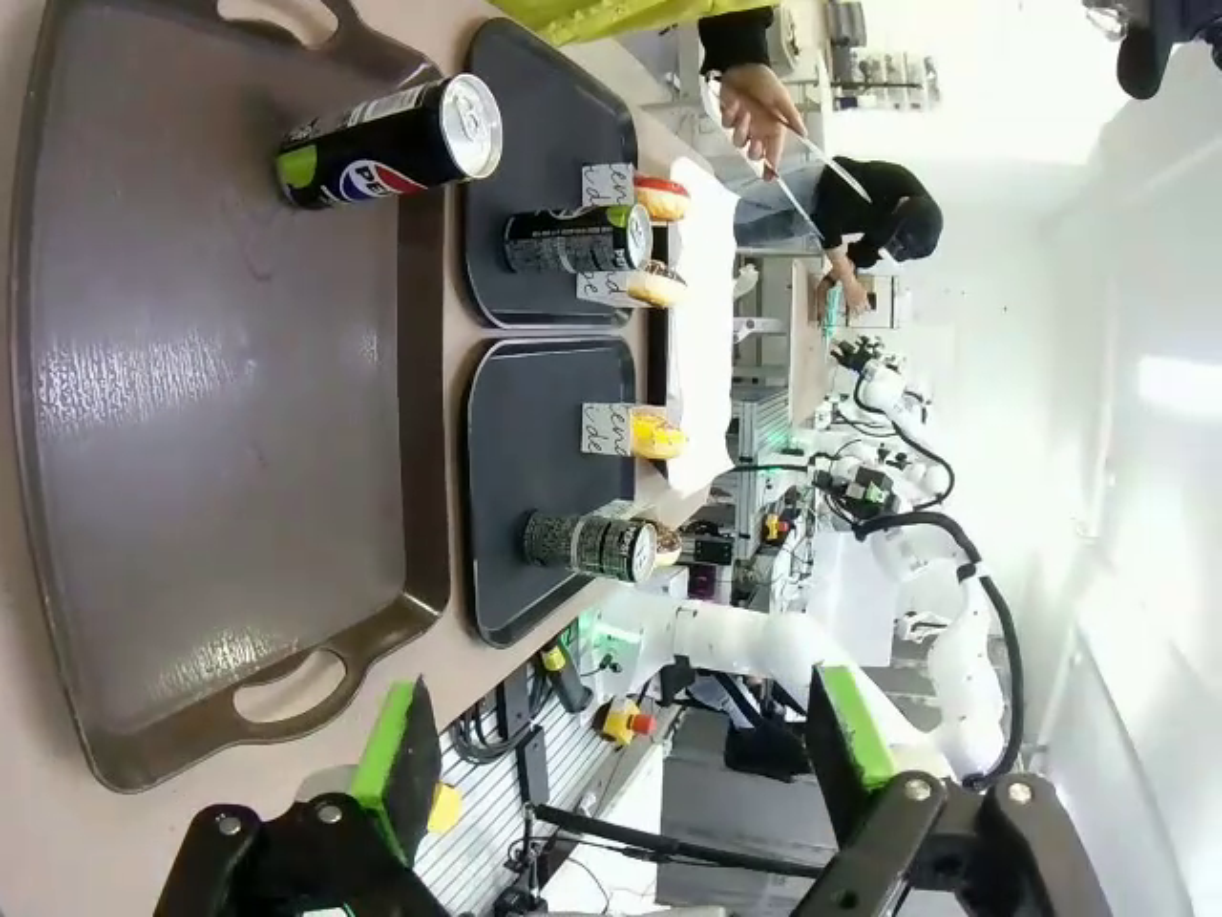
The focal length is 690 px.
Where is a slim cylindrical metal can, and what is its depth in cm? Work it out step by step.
Location: (596, 545)
Edges: (523, 538), (656, 553)
Span in pixels = √((656 − 523)² + (553 − 538)²) = 134 px
Actual span ≈ 11.6 cm
Depth = focal length × actual span / span in pixels = 690 × 11.6 / 134 = 59.7 cm
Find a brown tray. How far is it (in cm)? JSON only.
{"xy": [226, 352], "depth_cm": 31.1}
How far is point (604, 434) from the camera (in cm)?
70.0
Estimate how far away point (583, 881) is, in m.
1.057
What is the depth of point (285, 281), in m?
0.342
